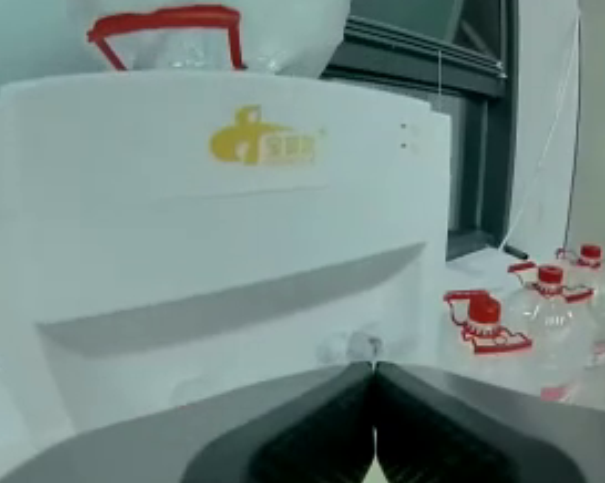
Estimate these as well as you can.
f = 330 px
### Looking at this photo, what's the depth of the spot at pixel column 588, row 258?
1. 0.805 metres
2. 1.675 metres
1.

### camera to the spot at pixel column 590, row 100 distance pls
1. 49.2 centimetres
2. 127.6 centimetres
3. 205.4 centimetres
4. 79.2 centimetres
4.

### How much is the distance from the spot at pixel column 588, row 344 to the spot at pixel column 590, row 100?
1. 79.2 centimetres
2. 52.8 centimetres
1.

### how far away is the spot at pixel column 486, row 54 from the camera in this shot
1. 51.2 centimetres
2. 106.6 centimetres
2.

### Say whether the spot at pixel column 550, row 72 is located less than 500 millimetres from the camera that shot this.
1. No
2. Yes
1.

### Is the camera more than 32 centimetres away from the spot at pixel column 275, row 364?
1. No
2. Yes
1.

